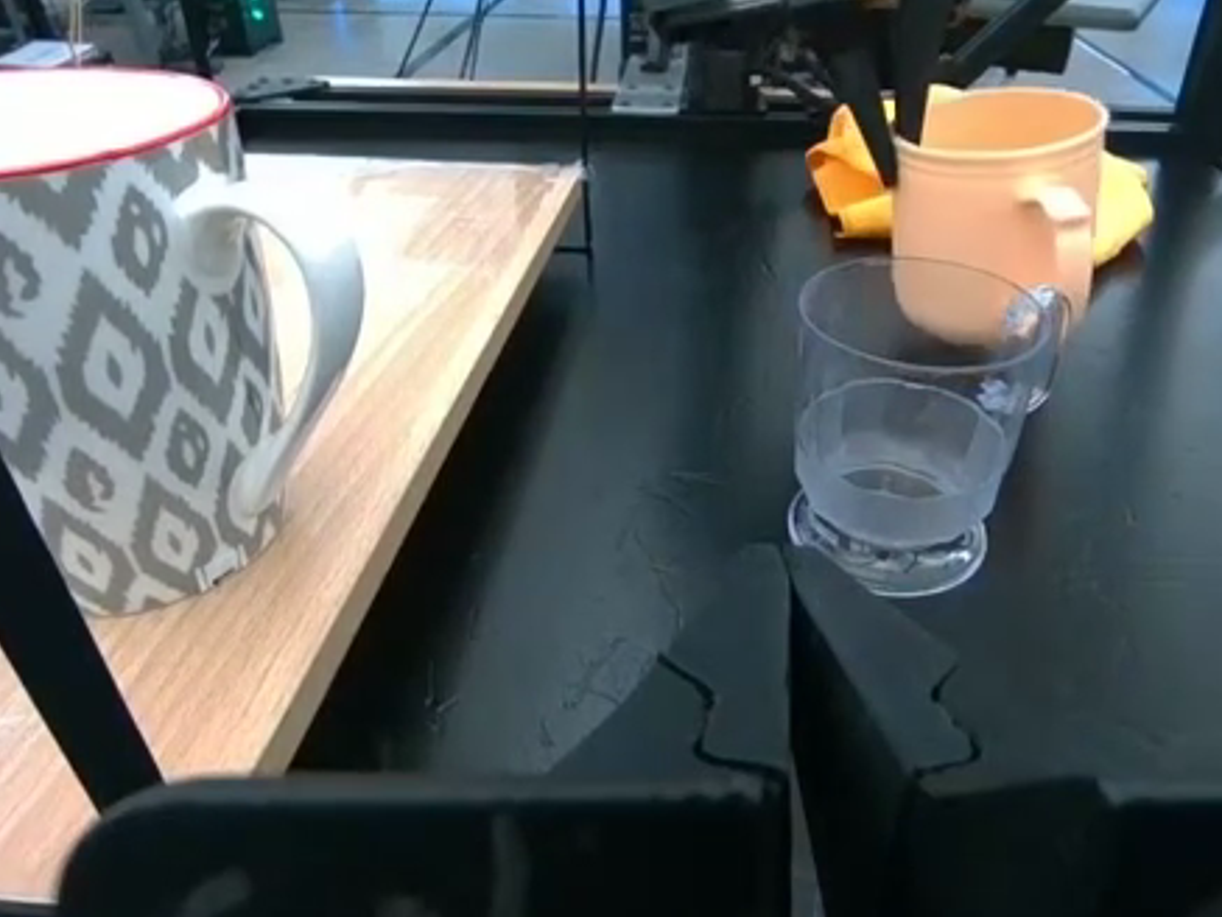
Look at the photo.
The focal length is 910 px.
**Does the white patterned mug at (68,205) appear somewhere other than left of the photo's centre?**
No

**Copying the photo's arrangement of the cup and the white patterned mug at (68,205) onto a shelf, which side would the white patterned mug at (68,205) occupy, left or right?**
Left

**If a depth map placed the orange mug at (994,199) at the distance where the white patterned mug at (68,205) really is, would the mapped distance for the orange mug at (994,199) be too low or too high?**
Too low

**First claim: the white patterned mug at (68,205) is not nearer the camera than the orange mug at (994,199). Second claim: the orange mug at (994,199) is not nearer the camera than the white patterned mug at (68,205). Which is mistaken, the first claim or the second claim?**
The first claim

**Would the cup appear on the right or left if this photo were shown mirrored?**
Left

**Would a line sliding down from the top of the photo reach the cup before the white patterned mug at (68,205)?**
No

